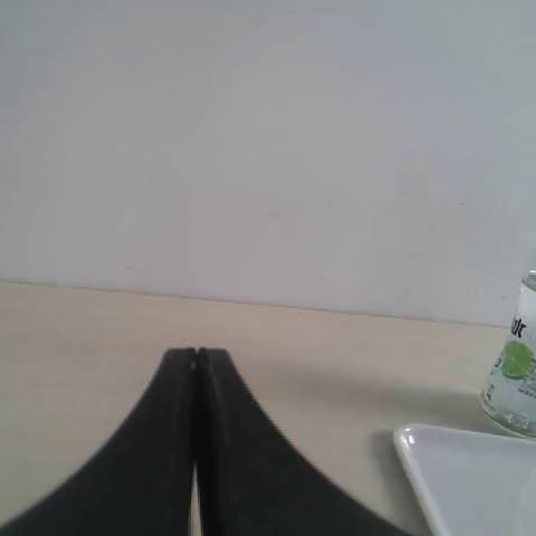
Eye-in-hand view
Question: The white tray located at [481, 485] within 32 inches of the fingers' ends? Return a boolean.
Answer: True

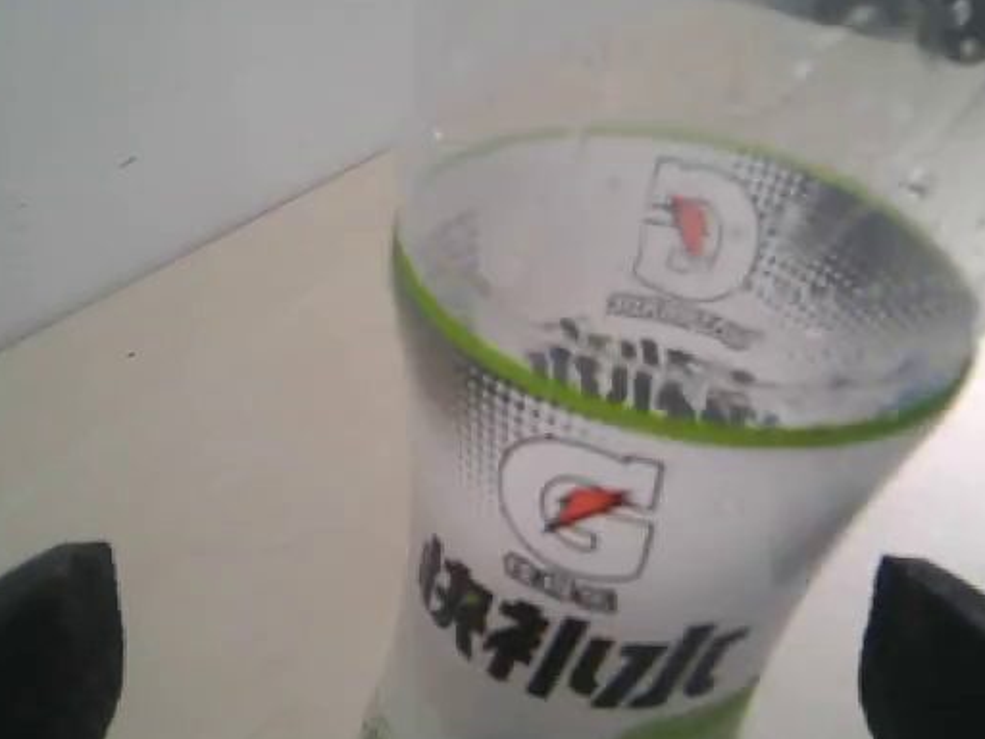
Question: The label located at [628, 505] within 2 inches of the fingers' ends? Return a boolean.
Answer: True

